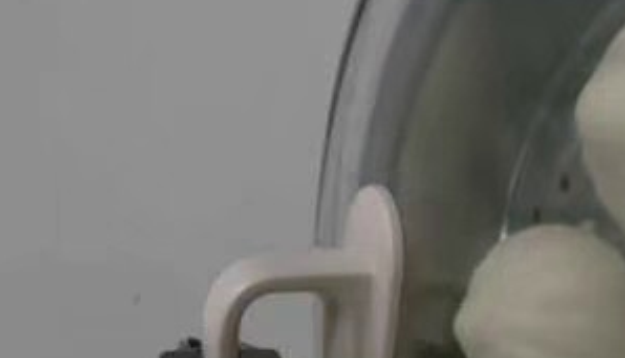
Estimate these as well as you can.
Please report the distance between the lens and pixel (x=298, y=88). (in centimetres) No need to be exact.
Close to 49 cm.
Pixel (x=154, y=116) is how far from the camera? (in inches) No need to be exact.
I'd estimate 19 in.
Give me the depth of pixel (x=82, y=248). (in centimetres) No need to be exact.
47 cm.
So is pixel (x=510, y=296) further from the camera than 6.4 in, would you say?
yes
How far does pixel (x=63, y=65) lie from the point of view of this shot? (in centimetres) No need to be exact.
It's roughly 45 cm from the lens.
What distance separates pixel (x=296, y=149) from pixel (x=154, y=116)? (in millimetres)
It's about 103 mm.
